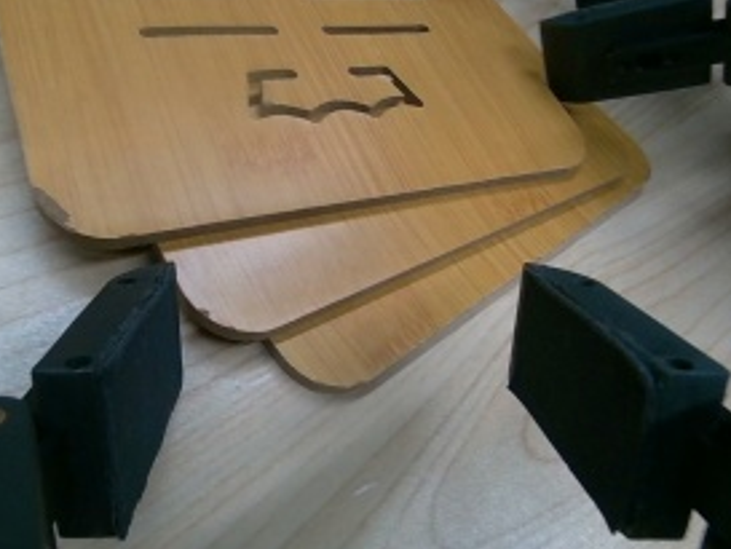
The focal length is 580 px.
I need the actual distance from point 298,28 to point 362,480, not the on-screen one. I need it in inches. About 4.4 in, straight-line.
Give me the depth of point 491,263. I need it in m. Around 0.140 m.
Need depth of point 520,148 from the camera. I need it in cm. That's 15.6 cm.
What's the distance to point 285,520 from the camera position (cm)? The camera is 9.7 cm from point 285,520.
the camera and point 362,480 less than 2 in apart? no
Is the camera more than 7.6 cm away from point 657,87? yes
